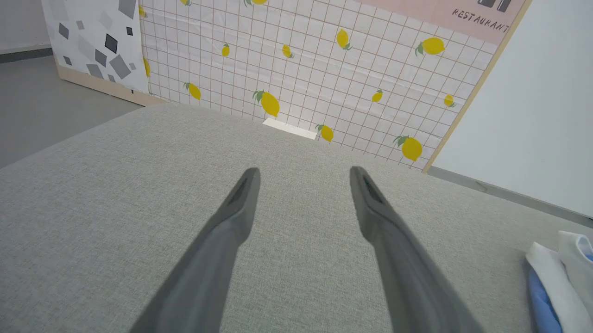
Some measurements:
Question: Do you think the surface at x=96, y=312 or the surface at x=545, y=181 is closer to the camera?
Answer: surface at x=96, y=312

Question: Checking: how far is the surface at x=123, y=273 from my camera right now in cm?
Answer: 17.0

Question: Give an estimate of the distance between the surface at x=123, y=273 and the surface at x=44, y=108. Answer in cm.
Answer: 129.9

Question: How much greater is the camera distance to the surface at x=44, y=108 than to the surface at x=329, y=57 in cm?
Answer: 15.1

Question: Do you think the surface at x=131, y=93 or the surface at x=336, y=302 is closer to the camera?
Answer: surface at x=336, y=302

